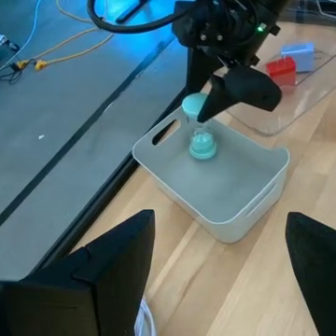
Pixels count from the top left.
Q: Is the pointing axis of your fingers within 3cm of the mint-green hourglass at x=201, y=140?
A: no
